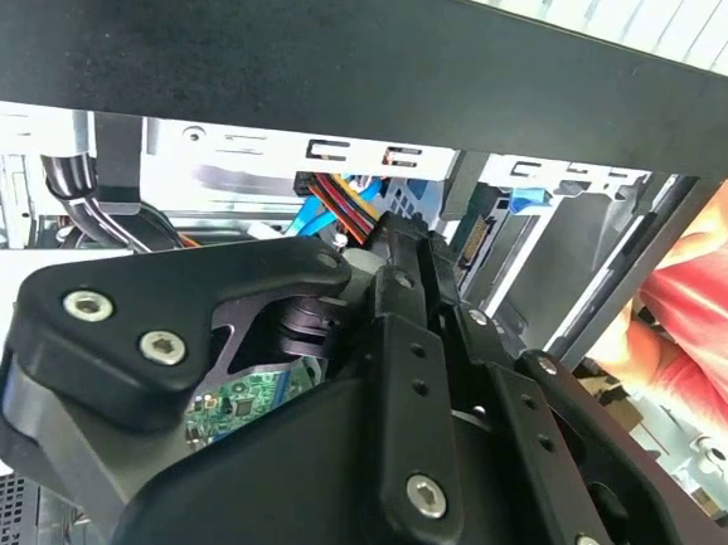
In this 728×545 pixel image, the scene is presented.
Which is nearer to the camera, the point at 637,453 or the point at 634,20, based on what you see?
the point at 637,453

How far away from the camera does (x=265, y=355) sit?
0.11 metres

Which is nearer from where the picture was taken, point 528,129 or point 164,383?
point 164,383

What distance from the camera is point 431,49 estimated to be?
11.7 centimetres

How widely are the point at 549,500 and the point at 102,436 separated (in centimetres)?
6.4

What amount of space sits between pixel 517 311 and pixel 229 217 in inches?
7.66

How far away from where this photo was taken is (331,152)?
0.13 metres

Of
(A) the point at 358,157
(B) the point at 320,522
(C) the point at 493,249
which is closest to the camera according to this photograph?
(B) the point at 320,522

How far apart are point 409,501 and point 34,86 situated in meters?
0.10

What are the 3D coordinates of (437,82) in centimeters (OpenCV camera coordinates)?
(1.8, -4.7, 12.4)

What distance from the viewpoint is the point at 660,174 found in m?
0.19

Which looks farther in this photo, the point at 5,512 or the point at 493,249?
the point at 5,512

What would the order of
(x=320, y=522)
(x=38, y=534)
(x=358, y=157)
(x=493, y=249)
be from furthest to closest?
(x=38, y=534) → (x=493, y=249) → (x=358, y=157) → (x=320, y=522)

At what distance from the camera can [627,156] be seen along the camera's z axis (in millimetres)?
168

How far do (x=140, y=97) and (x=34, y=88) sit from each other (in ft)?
0.06

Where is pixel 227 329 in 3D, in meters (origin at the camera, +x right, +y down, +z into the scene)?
(-0.027, 0.011, 0.098)

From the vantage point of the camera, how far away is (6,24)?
0.09m

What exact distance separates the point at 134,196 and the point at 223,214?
0.22m

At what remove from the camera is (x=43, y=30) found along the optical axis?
88mm

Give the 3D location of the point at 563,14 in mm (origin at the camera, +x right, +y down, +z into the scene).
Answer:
(132, -171, 327)

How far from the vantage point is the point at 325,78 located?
112 mm

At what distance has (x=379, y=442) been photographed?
0.231 feet

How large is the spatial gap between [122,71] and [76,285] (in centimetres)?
4.6
